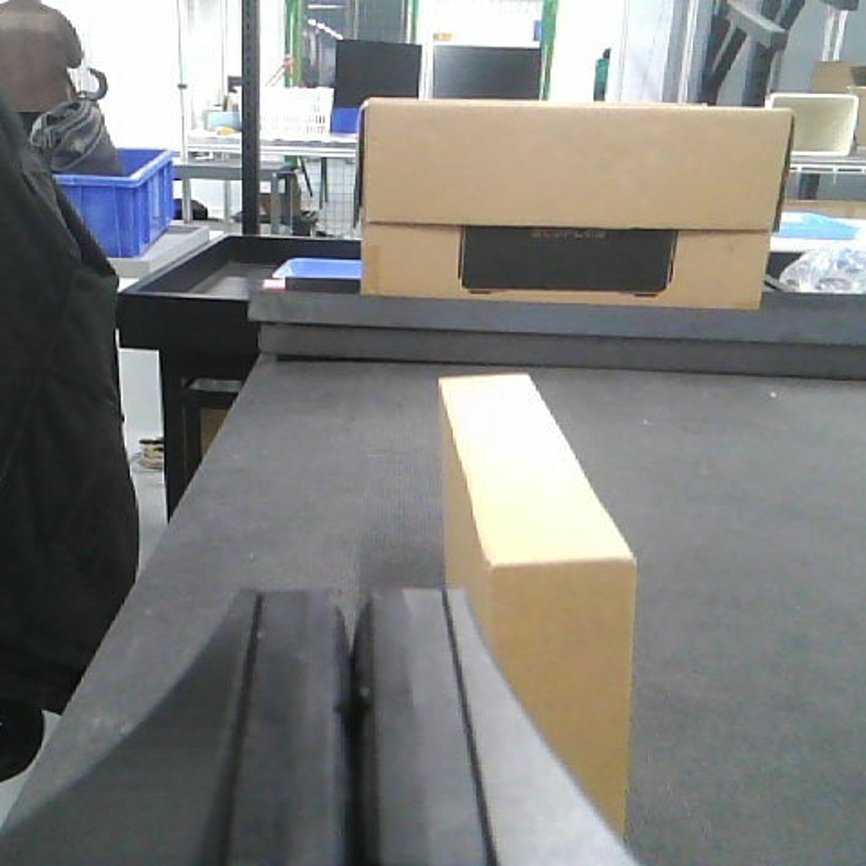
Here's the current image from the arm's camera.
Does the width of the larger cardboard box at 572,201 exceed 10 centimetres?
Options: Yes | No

Yes

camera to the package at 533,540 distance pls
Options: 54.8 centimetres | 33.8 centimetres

33.8 centimetres

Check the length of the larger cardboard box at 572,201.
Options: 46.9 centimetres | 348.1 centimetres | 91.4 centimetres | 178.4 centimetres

46.9 centimetres

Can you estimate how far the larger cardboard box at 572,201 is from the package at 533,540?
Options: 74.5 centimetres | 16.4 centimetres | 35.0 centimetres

74.5 centimetres

